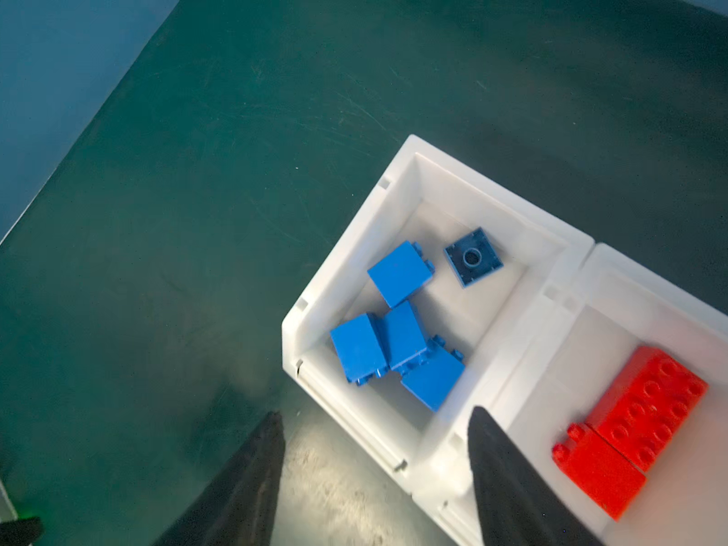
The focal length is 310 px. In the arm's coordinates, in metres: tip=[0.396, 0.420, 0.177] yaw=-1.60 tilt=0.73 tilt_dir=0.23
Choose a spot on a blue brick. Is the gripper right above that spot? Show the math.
Blue brick: pixel (401, 274)
Spot straight below the gripper: (406, 374)
Error right in the image ≈ 0.000 m
Error up in the image ≈ 0.067 m
Image right, in the arm's axes = (cos(yaw), sin(yaw)) = (cos(-1.60), sin(-1.60)) = (-0.029, -1.000)
Image up, in the arm's axes = (-sin(yaw), cos(yaw)) = (1.000, -0.029)
Move = error right * image right + error up * image up = 0.000 * (-0.029, -1.000) + 0.067 * (1.000, -0.029) = (0.067, -0.002) m
New position = tip + move = (0.396, 0.420) + (0.067, -0.002) = (0.463, 0.418) m
Distance to move = sqrt(0.067^2 + (-0.002)^2) = 0.067 m
Lined up (within 0.02 m)? 0.067 >= 0.02, so no
